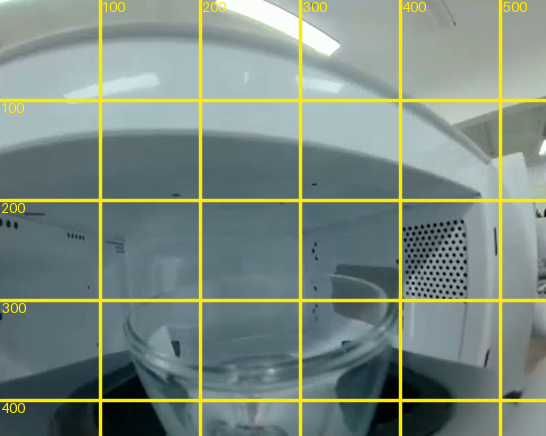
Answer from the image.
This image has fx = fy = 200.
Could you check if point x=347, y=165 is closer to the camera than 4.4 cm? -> No
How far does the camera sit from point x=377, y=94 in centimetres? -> 7.0 cm
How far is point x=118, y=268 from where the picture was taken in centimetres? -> 21.8 cm
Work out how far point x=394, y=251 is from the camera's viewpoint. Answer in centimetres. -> 18.7 cm
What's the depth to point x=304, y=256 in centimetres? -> 35.7 cm
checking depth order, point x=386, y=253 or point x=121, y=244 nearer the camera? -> Point x=386, y=253
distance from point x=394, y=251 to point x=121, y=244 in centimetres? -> 32.7 cm
